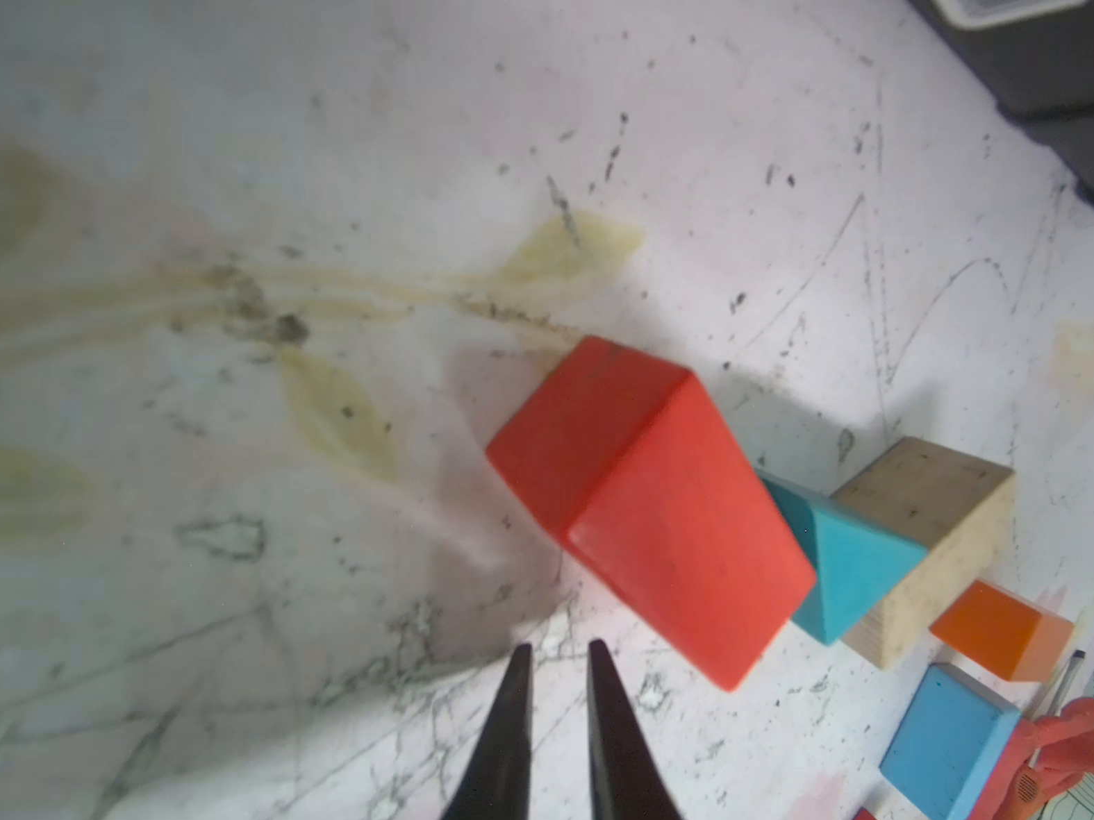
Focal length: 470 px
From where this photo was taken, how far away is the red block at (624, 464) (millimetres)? 63 millimetres
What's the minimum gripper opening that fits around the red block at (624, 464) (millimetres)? 28 millimetres
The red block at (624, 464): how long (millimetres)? 64 millimetres
